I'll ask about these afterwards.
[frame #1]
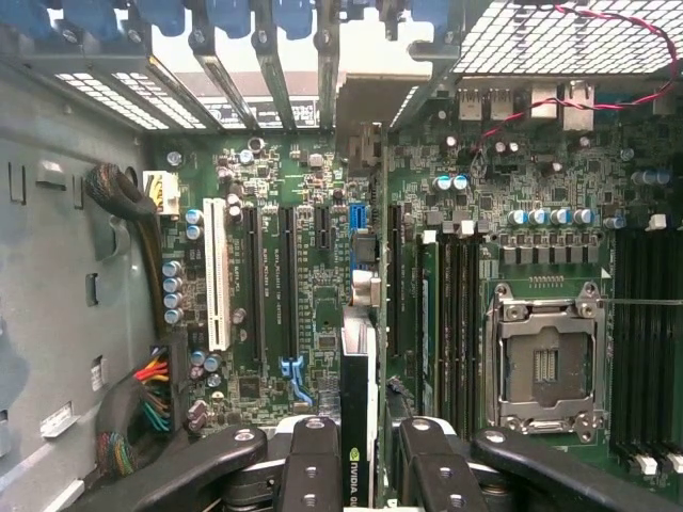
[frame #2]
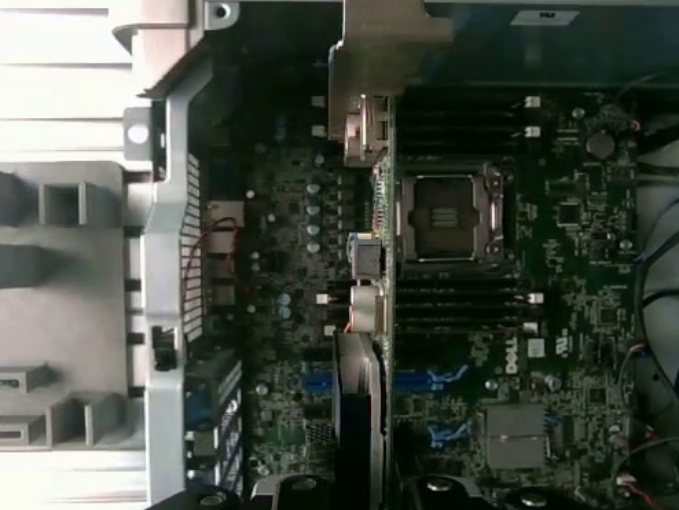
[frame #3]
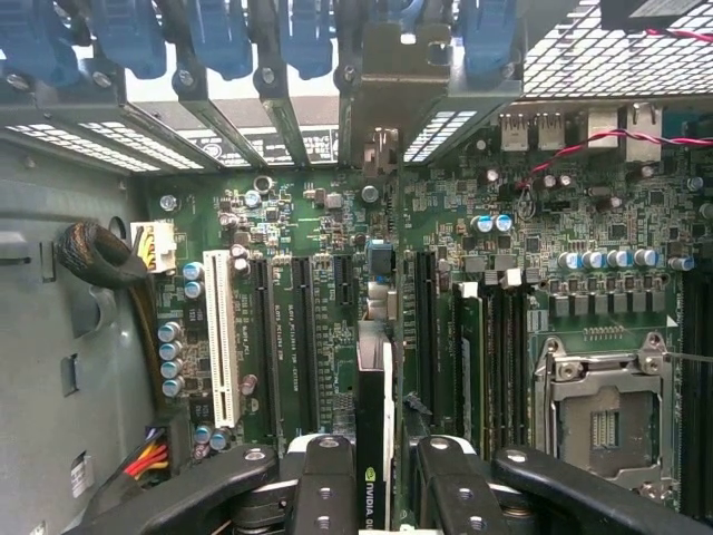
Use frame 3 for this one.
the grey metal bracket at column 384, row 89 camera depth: 10.8 cm
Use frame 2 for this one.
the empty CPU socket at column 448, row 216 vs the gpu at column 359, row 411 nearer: the gpu
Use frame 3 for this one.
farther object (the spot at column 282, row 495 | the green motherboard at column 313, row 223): the green motherboard at column 313, row 223
